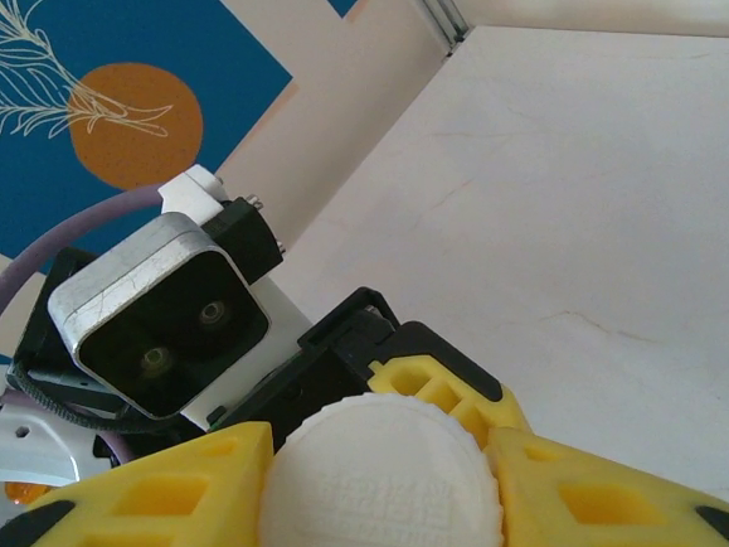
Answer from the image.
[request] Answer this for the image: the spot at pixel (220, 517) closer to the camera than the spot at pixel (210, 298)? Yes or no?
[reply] yes
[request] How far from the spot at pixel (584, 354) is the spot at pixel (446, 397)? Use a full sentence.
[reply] The segment joining the spot at pixel (446, 397) and the spot at pixel (584, 354) has a length of 28.2 cm.
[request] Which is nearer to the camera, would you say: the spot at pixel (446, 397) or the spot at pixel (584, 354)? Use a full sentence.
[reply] For the spot at pixel (446, 397) versus the spot at pixel (584, 354), closer to the camera is the spot at pixel (446, 397).
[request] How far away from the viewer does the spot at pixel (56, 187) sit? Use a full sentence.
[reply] The z-distance from the camera to the spot at pixel (56, 187) is 60.3 cm.
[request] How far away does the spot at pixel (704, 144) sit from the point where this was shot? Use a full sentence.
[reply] As far as I can tell, the spot at pixel (704, 144) is 40.2 cm from the camera.
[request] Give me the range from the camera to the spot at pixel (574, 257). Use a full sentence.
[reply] The spot at pixel (574, 257) lies at roughly 42.5 cm from the camera.
